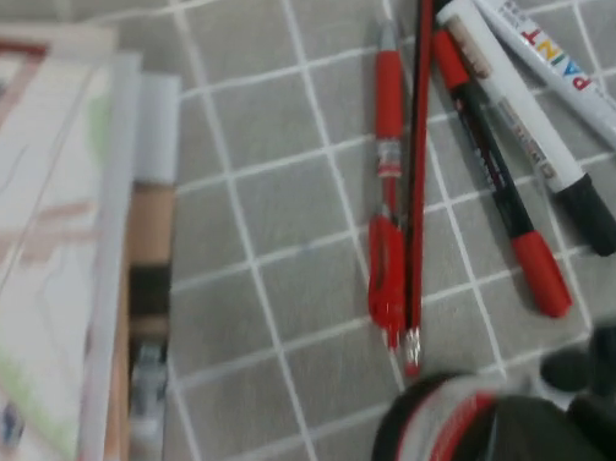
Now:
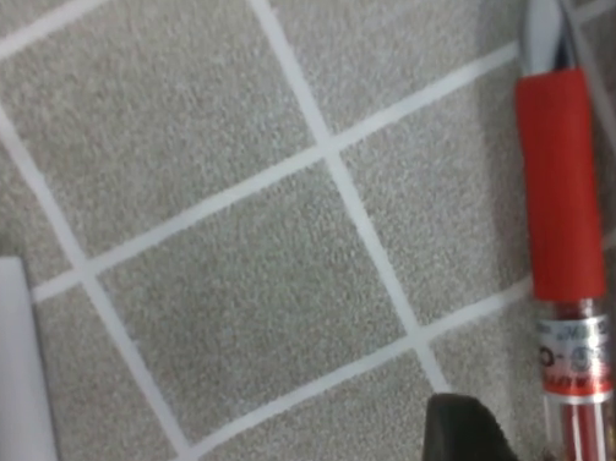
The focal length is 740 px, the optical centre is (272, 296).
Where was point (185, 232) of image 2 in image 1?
[245, 85]
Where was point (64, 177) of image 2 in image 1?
[203, 55]
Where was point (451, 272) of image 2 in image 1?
[344, 125]
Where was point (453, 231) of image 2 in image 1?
[347, 108]
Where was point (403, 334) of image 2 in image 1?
[323, 144]
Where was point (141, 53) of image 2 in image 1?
[240, 18]
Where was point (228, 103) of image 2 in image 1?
[269, 42]
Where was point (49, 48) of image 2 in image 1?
[208, 10]
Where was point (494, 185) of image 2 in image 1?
[364, 94]
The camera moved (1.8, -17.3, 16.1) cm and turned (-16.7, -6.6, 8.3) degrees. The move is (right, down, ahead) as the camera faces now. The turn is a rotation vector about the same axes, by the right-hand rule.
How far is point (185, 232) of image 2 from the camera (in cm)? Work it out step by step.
In image 1: (245, 85)
Lens distortion: small
Without the rotation = (245, 85) rotated by (16.7, 6.6, -8.3) degrees = (281, -176)
Parallax in y = -176 − 232 = -408 px
Pixels from centre = -176 − 296 = -472 px
Depth = (focal length × move down − pixels from centre × move ahead) ÷ parallax = (740 × (-17.3) − (-472) × 16.1) ÷ (-408) = (-12802 − (-7599.2)) ÷ (-408) = -5202.8 ÷ (-408) = 12.8 cm
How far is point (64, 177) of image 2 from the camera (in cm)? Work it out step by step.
In image 1: (203, 55)
Lens distortion: small
Without the rotation = (203, 55) rotated by (16.7, 6.6, -8.3) degrees = (229, -205)
Parallax in y = -205 − 177 = -382 px
Pixels from centre = -205 − 296 = -501 px
Depth = (focal length × move down − pixels from centre × move ahead) ÷ parallax = (740 × (-17.3) − (-501) × 16.1) ÷ (-382) = (-12802 − (-8066.1)) ÷ (-382) = -4735.9 ÷ (-382) = 12.4 cm
